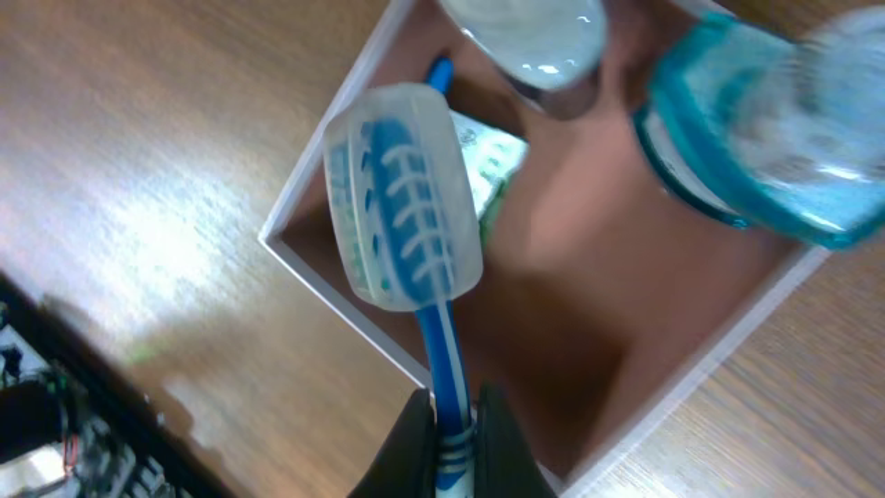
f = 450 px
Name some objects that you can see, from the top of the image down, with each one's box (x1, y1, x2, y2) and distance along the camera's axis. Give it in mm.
- brown tray: [264, 0, 823, 481]; 268 mm
- clear plastic bottle: [440, 0, 607, 119]; 169 mm

